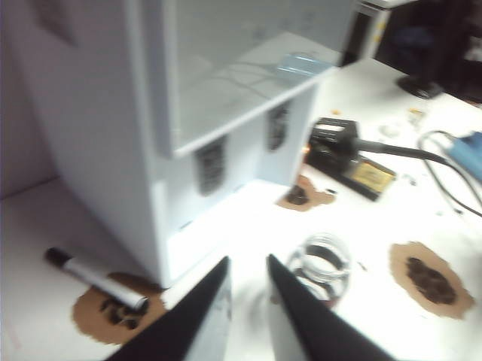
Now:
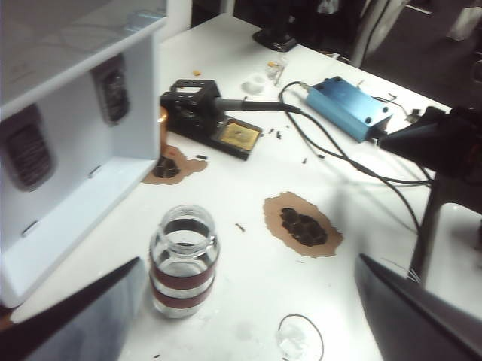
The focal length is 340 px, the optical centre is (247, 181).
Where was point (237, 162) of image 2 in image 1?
[366, 201]
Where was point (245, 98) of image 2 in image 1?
[382, 141]
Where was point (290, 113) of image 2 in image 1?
[430, 162]
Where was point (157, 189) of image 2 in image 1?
[286, 213]
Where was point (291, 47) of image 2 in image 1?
[436, 94]
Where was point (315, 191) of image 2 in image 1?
[449, 247]
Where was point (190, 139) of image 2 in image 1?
[323, 173]
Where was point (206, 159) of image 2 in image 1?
[335, 193]
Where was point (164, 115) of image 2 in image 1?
[307, 148]
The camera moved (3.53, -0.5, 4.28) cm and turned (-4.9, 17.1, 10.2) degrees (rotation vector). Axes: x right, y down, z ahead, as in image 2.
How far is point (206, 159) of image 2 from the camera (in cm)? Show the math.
Match in image 1: (335, 193)
Lens distortion: small
Without the rotation = (335, 193) rotated by (4.9, -17.1, -10.2) degrees = (230, 158)
Parallax in x = 230 - 206 = 24 px
Pixels from centre = 230 - 247 = -17 px
Depth = (focal length · move right - pixels from centre · move ahead) / parallax = (340 · 3.53 - (-17) · 4.28) / 24 = (1200.2 - (-72.76)) / 24 = 1272.96 / 24 = 53.0 cm
